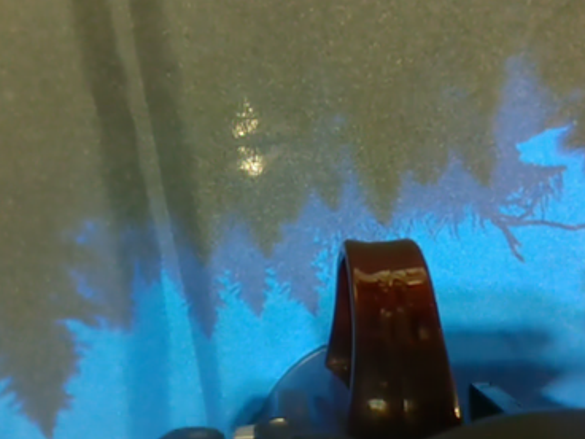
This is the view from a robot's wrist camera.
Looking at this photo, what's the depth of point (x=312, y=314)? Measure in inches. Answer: I'd say 12.5 in.
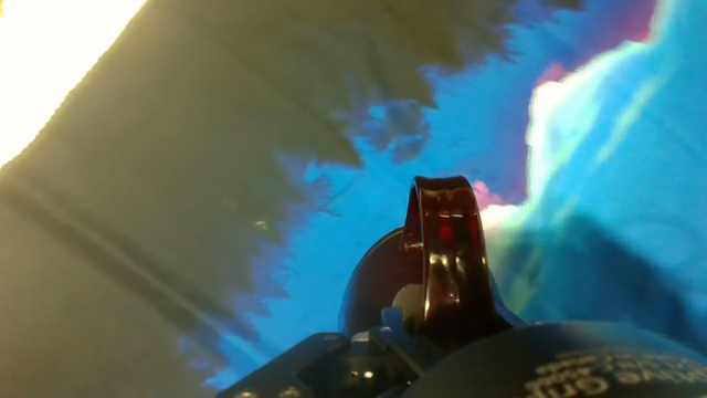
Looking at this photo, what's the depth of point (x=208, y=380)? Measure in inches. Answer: I'd say 18.6 in.
